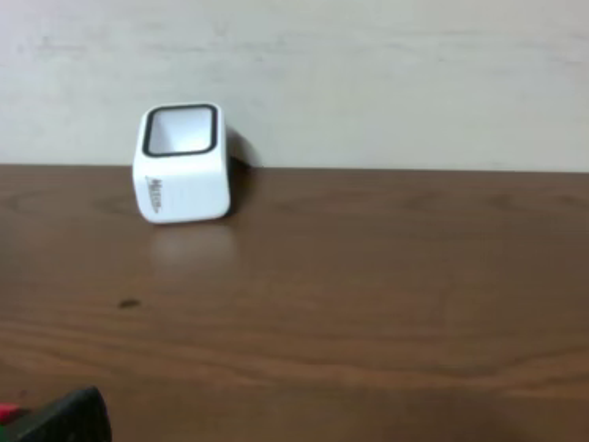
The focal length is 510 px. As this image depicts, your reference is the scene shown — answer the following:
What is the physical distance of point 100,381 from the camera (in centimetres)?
34.4

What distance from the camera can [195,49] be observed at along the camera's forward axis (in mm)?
587

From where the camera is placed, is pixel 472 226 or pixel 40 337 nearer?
pixel 40 337

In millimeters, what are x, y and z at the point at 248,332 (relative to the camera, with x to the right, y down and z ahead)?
(-32, 80, 372)

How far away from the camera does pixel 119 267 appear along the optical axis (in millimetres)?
467

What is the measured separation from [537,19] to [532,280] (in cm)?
27.3

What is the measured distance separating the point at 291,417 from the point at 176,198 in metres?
0.27

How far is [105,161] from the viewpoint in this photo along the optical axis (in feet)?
2.24

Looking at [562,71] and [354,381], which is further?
[562,71]

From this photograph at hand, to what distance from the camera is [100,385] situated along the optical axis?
341 mm

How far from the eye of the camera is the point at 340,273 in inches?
16.75

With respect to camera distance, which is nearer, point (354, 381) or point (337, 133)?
point (354, 381)

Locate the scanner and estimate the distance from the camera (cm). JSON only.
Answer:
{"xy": [183, 161], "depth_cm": 50.5}

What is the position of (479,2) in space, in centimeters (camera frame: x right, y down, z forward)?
(18.4, -21.8, 49.8)

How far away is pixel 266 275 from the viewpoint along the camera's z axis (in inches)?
17.06

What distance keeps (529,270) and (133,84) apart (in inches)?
18.88

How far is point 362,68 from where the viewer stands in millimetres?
556

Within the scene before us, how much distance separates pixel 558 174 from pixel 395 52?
0.764ft
